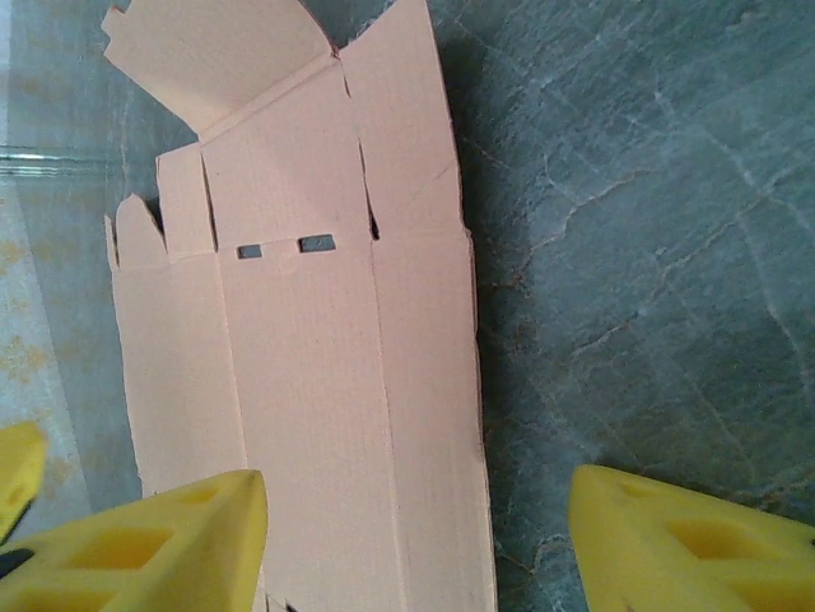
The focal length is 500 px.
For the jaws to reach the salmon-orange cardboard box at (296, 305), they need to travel 4 centimetres to the left, 0 centimetres up and 7 centimetres forward.
